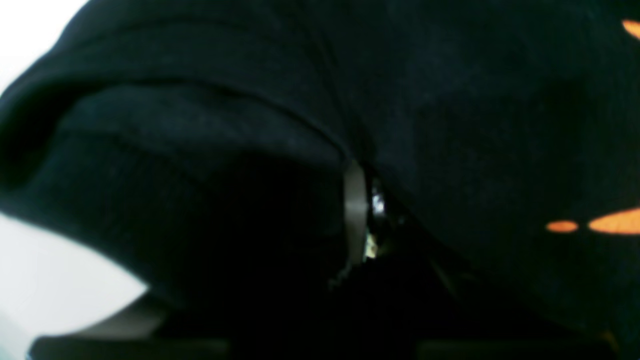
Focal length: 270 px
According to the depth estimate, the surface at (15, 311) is 19.3 centimetres from the camera.
